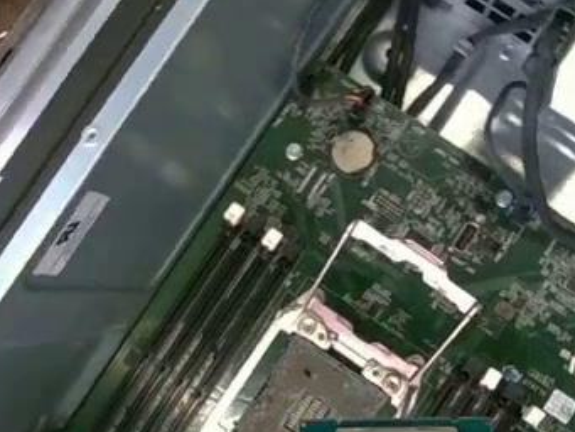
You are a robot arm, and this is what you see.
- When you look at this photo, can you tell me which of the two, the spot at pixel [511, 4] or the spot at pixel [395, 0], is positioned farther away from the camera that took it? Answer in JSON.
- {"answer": "spot at pixel [395, 0]"}
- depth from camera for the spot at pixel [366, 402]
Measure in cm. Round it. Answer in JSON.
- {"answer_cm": 30}
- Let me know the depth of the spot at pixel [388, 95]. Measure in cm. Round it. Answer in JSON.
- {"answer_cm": 33}
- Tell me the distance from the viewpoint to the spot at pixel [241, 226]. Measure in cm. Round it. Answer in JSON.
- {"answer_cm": 31}
